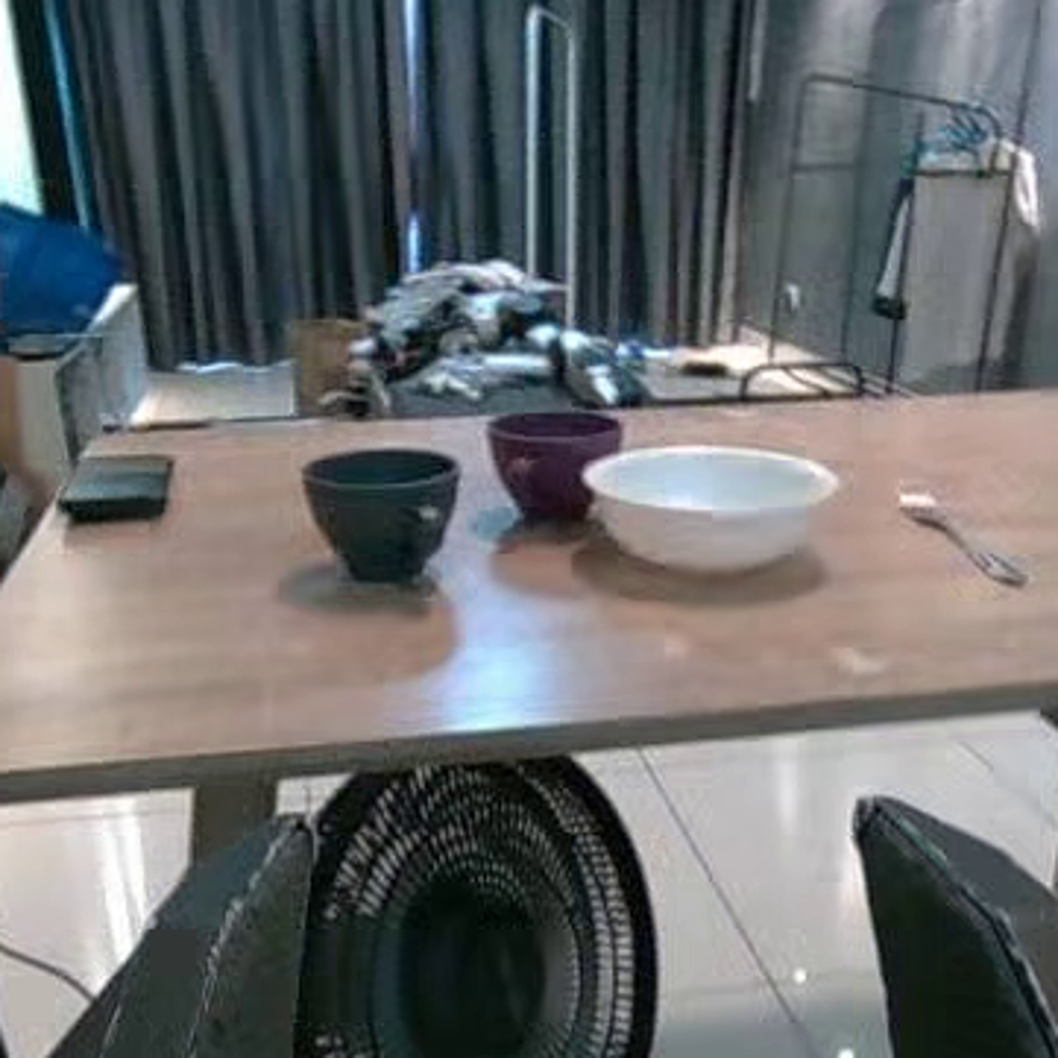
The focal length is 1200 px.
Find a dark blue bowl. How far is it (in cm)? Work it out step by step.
Position in the image: (382, 514)
Opposite edges: (312, 517), (449, 517)
Size in pixels = 449 - 312 = 137 px
Real size ≈ 8.3 cm
Depth = focal length × real size / size in pixels = 1200 × 8.3 / 137 = 72.7 cm
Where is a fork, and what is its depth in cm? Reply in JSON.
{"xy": [962, 531], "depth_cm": 81.8}
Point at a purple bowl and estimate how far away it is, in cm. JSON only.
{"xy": [555, 461], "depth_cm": 82.0}
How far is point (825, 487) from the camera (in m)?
0.776
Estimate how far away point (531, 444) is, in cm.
82.2
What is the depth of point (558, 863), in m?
0.846
